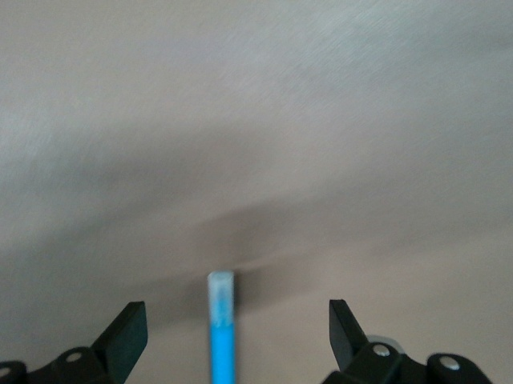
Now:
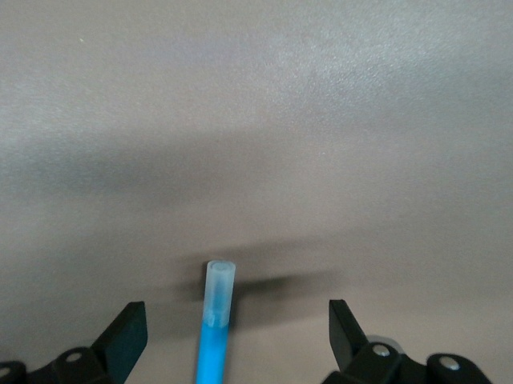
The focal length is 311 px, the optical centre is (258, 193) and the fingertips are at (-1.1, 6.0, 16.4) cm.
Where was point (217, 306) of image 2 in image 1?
[221, 310]
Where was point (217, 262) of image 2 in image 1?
[217, 272]
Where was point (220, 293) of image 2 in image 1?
[223, 299]
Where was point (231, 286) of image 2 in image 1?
[231, 292]
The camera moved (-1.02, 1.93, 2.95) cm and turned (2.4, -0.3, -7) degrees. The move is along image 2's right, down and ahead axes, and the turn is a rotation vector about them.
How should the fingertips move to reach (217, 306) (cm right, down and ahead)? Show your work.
Same point in image 1: (221, 310)
Lens distortion: small
With the camera's turn undone = (221, 310) rotated by (-2.4, 0.3, 7) degrees = (207, 320)
Disparity in y = 320 − 306 = 14 px
Pixels from centre = 320 − 193 = 127 px
Depth = (focal length × move down − pixels from centre × move ahead) ÷ disparity = (311 × 1.93 − 127 × 2.95) ÷ 14 = (600.23 − 374.65) ÷ 14 = 225.58 ÷ 14 = 16.1 cm
Right of the camera = (x − centre x) × depth ÷ focal length = (217 − 258) × 16.1 ÷ 311 = -2.1 cm
Down from the camera = (y − centre y) × depth ÷ focal length = (306 − 193) × 16.1 ÷ 311 = 5.8 cm
From the fingertips = (right, down, depth) − fingertips = (-2.1, 5.8, 16.1) − (-1.1, 6.0, 16.4) = (-1.0, -0.2, -0.3) cm
Between the fingers? yes
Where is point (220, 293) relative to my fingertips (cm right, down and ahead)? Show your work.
Same point in image 1: (223, 299)
Lens distortion: small
With the camera's turn undone = (223, 299) rotated by (-2.4, 0.3, 7) degrees = (210, 309)
Disparity in y = 309 − 293 = 16 px
Pixels from centre = 309 − 193 = 116 px
Depth = (focal length × move down − pixels from centre × move ahead) ÷ disparity = (311 × 1.93 − 116 × 2.95) ÷ 16 = (600.23 − 342.2) ÷ 16 = 258.03 ÷ 16 = 16.1 cm
Right of the camera = (x − centre x) × depth ÷ focal length = (220 − 258) × 16.1 ÷ 311 = -2.0 cm
Down from the camera = (y − centre y) × depth ÷ focal length = (293 − 193) × 16.1 ÷ 311 = 5.2 cm
From the fingertips = (right, down, depth) − fingertips = (-2.0, 5.2, 16.1) − (-1.1, 6.0, 16.4) = (-0.9, -0.8, -0.3) cm
Between the fingers? yes
